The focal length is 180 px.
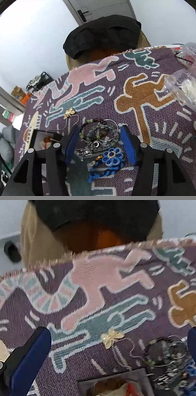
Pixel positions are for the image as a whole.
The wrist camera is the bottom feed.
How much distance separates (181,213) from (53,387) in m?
1.18

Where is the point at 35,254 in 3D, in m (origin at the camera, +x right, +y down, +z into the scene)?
(-0.197, -0.131, 0.529)

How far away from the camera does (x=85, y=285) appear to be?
1.295 ft

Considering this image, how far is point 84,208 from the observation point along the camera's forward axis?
19.63 inches

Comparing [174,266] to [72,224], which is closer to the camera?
[174,266]

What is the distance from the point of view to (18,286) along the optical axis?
1.198 ft

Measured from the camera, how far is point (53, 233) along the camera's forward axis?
50.9 centimetres

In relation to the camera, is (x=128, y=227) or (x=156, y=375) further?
(x=128, y=227)

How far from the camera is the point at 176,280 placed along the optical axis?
42.3cm

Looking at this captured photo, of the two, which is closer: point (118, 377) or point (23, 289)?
point (118, 377)

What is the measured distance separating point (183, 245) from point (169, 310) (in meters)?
0.25

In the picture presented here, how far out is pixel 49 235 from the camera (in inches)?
19.96

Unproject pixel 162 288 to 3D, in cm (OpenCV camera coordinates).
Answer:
(15.3, -2.0, 40.7)

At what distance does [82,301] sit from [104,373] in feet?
0.50

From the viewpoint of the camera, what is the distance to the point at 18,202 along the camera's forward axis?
1.29 m

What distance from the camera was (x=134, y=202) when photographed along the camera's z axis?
0.55 meters

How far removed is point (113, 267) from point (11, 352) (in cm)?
29.3
